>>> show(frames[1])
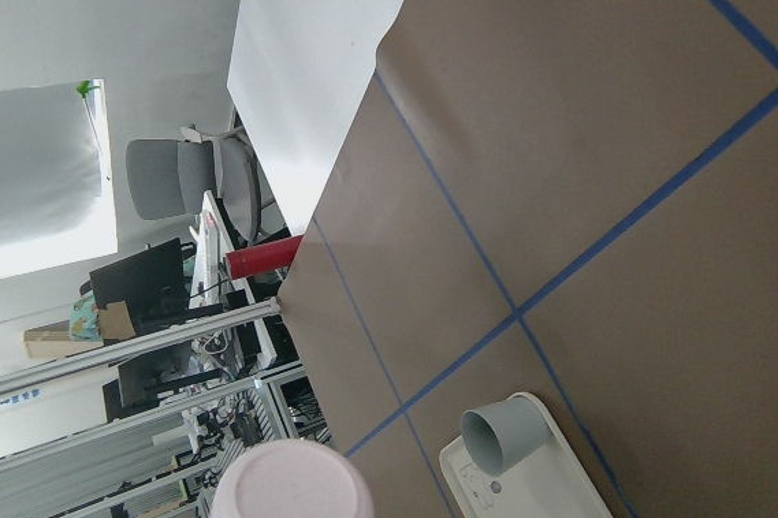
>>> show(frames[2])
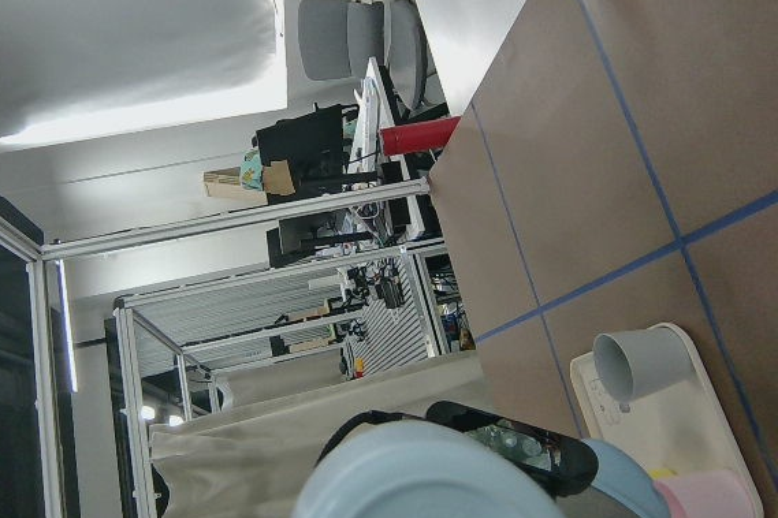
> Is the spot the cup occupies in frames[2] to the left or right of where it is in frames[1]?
right
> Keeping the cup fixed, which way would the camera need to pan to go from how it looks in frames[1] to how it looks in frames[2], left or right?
left
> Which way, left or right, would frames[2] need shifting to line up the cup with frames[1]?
left
